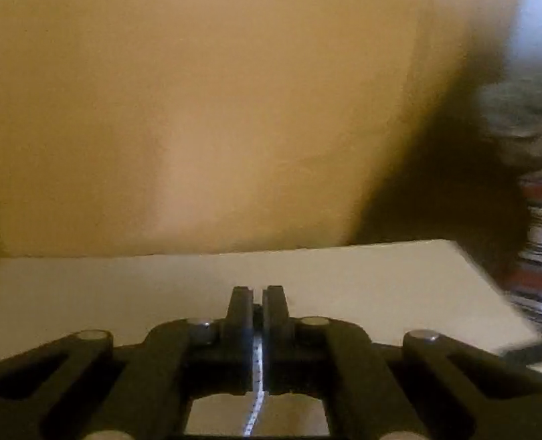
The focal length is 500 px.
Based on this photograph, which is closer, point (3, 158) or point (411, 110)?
point (3, 158)

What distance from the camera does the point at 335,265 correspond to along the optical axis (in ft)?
2.101

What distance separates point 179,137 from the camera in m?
0.588

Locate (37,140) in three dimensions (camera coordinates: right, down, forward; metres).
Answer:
(-0.249, -0.083, 0.494)

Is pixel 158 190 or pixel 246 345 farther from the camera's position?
pixel 158 190

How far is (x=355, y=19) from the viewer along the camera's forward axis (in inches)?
30.15

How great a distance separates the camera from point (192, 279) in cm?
56.4

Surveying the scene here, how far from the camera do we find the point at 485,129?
1218 mm

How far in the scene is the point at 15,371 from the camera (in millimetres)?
78

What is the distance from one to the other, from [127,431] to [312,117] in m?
0.741

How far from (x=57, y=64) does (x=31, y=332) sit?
0.267 meters

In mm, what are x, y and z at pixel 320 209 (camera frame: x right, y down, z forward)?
(89, -18, 908)

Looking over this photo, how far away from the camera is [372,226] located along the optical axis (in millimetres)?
1147

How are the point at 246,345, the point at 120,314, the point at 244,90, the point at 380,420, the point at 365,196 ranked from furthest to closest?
the point at 365,196 → the point at 244,90 → the point at 120,314 → the point at 246,345 → the point at 380,420

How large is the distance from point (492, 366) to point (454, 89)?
1.356m

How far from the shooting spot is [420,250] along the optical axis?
27.84 inches

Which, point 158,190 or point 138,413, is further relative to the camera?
point 158,190

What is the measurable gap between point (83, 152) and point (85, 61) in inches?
3.99

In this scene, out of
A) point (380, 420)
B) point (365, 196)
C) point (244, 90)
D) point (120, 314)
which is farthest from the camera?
point (365, 196)

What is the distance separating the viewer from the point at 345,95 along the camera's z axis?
2.729ft

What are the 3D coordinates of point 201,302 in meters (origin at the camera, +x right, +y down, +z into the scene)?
(-0.074, 0.089, 0.534)

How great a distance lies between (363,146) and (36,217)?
2.053ft

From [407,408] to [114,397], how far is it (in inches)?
1.76
